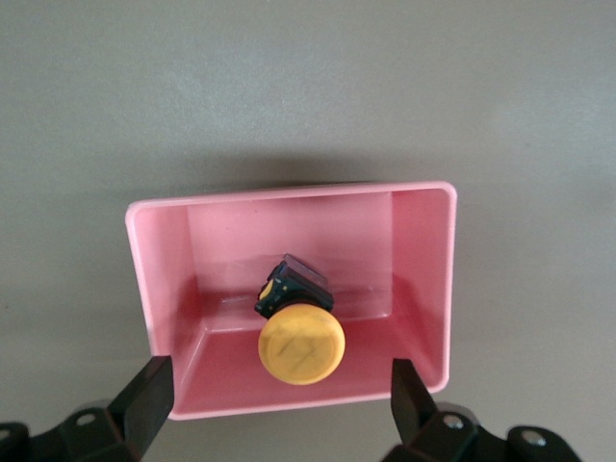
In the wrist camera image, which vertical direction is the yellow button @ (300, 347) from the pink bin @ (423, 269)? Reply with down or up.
Down

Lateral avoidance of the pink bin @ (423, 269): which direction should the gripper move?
Left

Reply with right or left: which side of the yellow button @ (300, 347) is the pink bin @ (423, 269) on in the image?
Right

